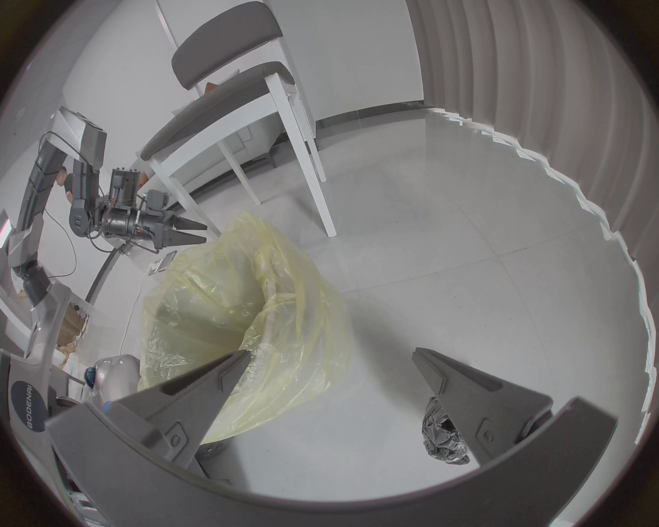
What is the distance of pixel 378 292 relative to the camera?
38.1 cm

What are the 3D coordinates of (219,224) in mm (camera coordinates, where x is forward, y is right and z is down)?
(841, -582, -208)

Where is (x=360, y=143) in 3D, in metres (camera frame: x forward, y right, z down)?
(0.972, 0.195, -0.753)

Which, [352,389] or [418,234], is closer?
[352,389]

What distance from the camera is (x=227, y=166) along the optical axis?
3.349 feet

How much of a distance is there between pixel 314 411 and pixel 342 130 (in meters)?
1.72

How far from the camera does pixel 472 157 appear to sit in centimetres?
60.1

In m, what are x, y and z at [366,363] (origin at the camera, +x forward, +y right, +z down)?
(0.302, 0.068, 0.184)

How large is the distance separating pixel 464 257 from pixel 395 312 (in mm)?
218

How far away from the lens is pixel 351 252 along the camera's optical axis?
0.47 m

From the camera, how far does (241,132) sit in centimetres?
84.6

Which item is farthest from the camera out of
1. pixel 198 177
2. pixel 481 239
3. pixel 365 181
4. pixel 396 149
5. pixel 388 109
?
pixel 388 109

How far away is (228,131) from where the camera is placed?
275 mm

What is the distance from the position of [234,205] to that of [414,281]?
995 millimetres

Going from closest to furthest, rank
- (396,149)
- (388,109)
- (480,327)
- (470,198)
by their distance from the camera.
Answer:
(480,327), (470,198), (396,149), (388,109)

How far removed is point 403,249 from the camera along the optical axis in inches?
16.74

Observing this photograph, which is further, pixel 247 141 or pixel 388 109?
pixel 388 109

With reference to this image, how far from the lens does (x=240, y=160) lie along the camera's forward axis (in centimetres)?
100.4

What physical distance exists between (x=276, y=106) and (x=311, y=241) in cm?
36.5

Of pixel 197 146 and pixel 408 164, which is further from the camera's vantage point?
pixel 408 164

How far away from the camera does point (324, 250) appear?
0.50 meters

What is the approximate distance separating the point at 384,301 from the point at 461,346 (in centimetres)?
17.6

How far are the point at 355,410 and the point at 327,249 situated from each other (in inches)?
15.34
